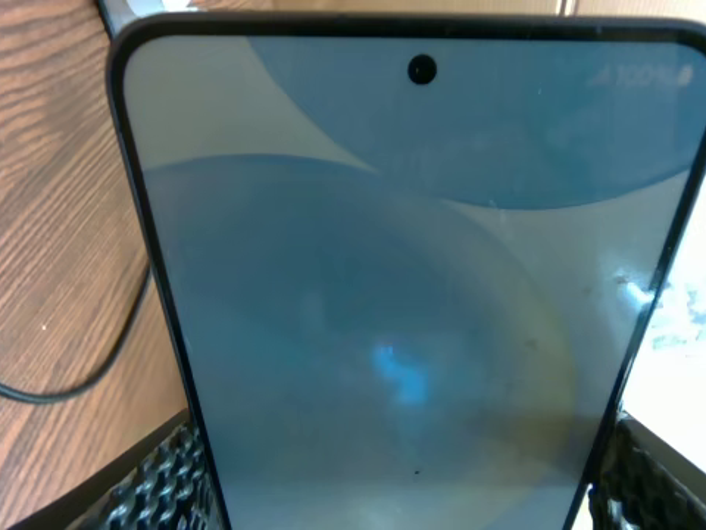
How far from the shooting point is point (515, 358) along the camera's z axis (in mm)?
75

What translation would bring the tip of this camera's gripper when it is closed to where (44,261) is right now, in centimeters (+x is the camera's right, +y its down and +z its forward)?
(-17.3, -3.6, 17.5)

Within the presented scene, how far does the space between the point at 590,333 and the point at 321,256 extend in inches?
1.70

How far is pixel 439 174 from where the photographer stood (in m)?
0.062

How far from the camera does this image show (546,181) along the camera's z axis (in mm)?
61

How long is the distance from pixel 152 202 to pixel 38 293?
24.4 cm

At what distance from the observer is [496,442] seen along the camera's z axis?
84mm

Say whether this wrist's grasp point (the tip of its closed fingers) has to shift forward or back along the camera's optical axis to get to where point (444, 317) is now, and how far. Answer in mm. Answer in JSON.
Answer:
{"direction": "back", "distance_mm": 22}

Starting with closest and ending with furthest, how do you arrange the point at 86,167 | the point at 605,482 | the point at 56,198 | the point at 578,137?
the point at 578,137 → the point at 605,482 → the point at 56,198 → the point at 86,167

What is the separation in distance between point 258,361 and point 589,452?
61mm

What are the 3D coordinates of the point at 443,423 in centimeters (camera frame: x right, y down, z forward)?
(1.6, 2.8, 8.3)

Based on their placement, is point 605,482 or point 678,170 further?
point 605,482

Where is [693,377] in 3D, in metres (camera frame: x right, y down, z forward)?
(0.931, 0.308, 1.239)

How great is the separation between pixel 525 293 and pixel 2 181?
26.7cm

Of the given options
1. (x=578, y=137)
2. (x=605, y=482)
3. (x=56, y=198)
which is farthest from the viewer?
(x=56, y=198)

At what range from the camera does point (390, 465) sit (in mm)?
89

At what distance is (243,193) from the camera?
65 millimetres

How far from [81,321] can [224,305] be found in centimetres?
26.8

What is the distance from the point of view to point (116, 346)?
1.087 feet

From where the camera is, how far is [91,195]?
30.9 cm

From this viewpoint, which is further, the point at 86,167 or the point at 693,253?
the point at 693,253

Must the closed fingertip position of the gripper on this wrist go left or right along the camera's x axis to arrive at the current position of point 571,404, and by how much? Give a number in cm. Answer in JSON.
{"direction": "right", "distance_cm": 3.2}

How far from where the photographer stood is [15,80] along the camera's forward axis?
253 mm

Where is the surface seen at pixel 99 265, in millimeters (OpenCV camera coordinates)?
(-161, 0, 314)

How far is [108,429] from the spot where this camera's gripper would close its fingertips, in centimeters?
28.7
